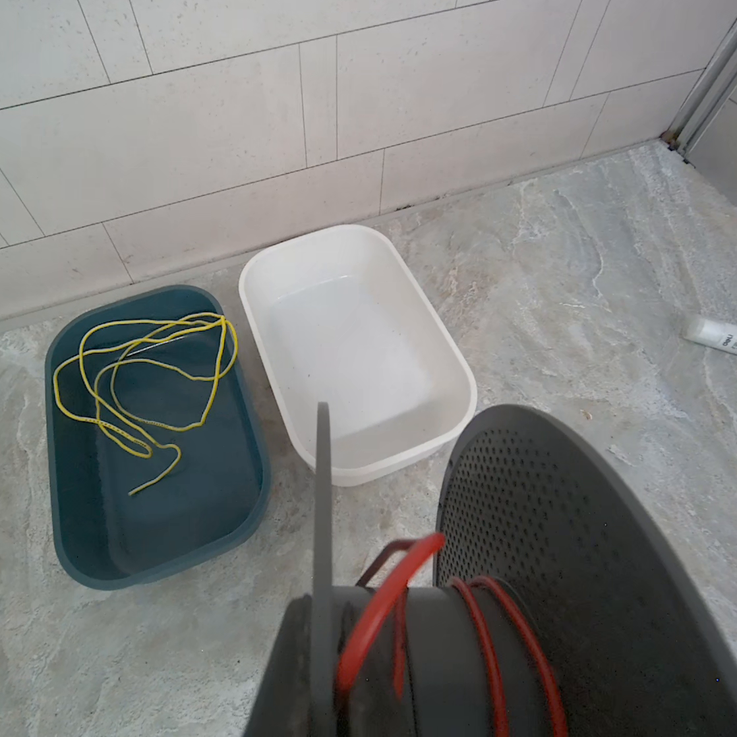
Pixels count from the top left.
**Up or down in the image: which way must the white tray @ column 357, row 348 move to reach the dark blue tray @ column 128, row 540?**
Down

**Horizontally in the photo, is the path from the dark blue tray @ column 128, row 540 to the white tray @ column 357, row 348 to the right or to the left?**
Right

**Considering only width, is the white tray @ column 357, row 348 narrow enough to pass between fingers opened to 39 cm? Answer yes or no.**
Yes

